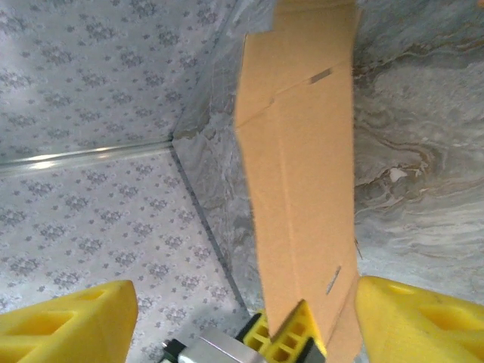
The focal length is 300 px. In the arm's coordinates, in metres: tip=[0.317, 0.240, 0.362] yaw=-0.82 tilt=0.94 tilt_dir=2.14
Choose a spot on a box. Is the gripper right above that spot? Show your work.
Box: at (302, 174)
Where the gripper would land: right of the picture
Gap right in the picture ≈ -0.072 m
Gap up in the picture ≈ 0.005 m
Picture right, in the arm's axes = (cos(yaw), sin(yaw)) = (cos(-0.82), sin(-0.82)) = (0.682, -0.731)
Picture up, in the arm's axes = (-sin(yaw), cos(yaw)) = (0.731, 0.682)
Move = gap right × picture right + gap up × picture up = -0.072 × (0.682, -0.731) + 0.005 × (0.731, 0.682) = (-0.045, 0.056) m
Target = tip + move = (0.317, 0.240) + (-0.045, 0.056) = (0.272, 0.296) m
Distance to move = √((-0.045)² + 0.056²) = 0.072 m
Lined up (within 0.02 m)? 0.072 ≥ 0.02, so no
